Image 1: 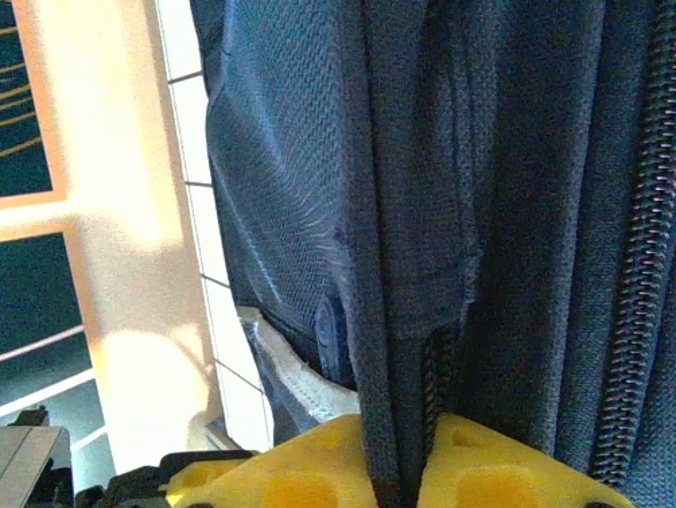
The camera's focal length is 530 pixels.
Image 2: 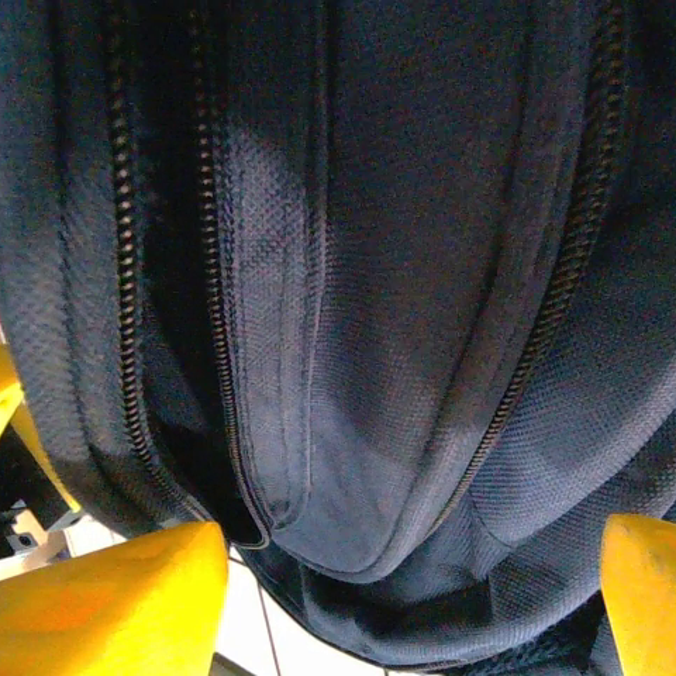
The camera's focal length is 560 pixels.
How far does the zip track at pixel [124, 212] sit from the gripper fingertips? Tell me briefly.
The fingertips are 6.7 cm from the zip track at pixel [124, 212].
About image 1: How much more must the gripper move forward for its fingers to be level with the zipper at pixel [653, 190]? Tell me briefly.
Approx. 1.5 cm.
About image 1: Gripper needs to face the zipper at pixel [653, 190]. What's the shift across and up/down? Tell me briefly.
Adjust 4.2 cm to the right and 4.2 cm up.
